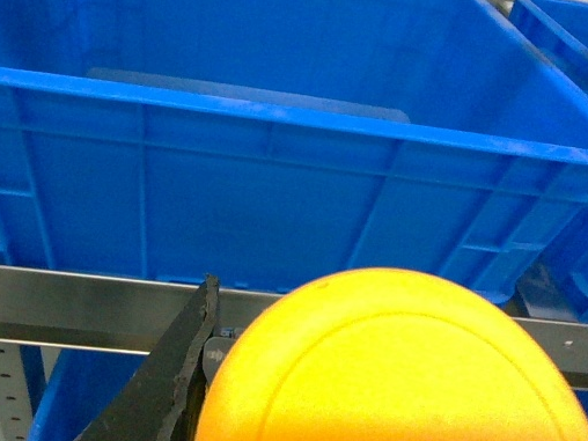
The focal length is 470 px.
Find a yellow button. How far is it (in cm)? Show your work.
Position in the image: (388, 380)
Endpoints: (221, 364), (553, 364)
Apparent size = 553 - 221 = 332 px
Actual size ≈ 5.1 cm
Distance = focal length × actual size / apparent size = 470 × 5.1 / 332 = 7.2 cm
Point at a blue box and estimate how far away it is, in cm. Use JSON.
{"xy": [227, 108], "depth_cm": 22.6}
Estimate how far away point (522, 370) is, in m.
0.07
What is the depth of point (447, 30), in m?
0.50
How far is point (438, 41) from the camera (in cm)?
51.5
